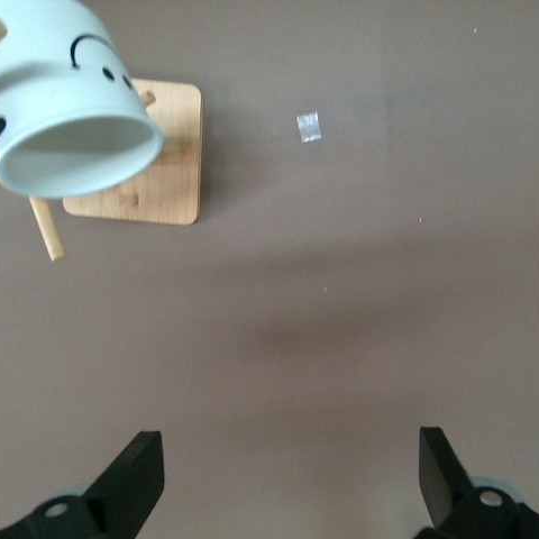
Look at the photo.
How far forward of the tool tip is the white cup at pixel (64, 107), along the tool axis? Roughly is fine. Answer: 8 cm
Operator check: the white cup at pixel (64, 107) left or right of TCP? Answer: left
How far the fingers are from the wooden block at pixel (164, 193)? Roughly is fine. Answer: 43 cm
